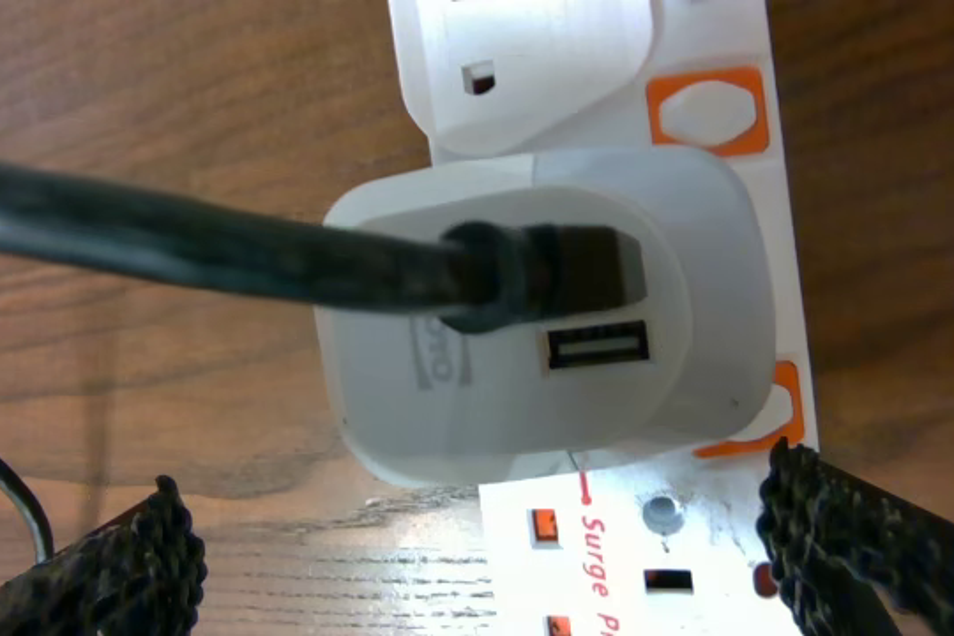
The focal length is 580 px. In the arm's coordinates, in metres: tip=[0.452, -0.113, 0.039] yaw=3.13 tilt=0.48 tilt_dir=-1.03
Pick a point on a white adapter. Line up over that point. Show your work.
White adapter: pixel (467, 408)
Going straight down, the gripper lands at: (489, 483)
Offset right in the picture ≈ 0.005 m (measured in the arm's xy plane; from this camera angle, the point appears left of the landing spot)
Offset up in the picture ≈ 0.022 m
Picture right, in the arm's axes = (cos(yaw), sin(yaw)) = (cos(3.13), sin(3.13)) = (-1.000, 0.012)
Picture up, in the arm's axes = (-sin(yaw), cos(yaw)) = (-0.012, -1.000)
Move = offset right * picture right + offset up * picture up = 0.005 * (-1.000, 0.012) + 0.022 * (-0.012, -1.000) = (-0.005, -0.022) m
Goal = tip + move = (0.452, -0.113) + (-0.005, -0.022) = (0.447, -0.135) m
Distance to move = sqrt((-0.005)^2 + (-0.022)^2) = 0.023 m
Lined up before the move (within 0.02 m)? 0.023 >= 0.02, so no
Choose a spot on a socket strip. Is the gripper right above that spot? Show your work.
Socket strip: pixel (628, 555)
Going straight down, the gripper lands at: (489, 483)
Offset right in the picture ≈ 0.028 m
Offset up in the picture ≈ -0.012 m
Picture right, in the arm's axes = (cos(yaw), sin(yaw)) = (cos(3.13), sin(3.13)) = (-1.000, 0.012)
Picture up, in the arm's axes = (-sin(yaw), cos(yaw)) = (-0.012, -1.000)
Move = offset right * picture right + offset up * picture up = 0.028 * (-1.000, 0.012) + (-0.012) * (-0.012, -1.000) = (-0.028, 0.012) m
Goal = tip + move = (0.452, -0.113) + (-0.028, 0.012) = (0.424, -0.101) m
Distance to move = sqrt((-0.028)^2 + 0.012^2) = 0.030 m
Lined up (within 0.02 m)? 0.030 >= 0.02, so no
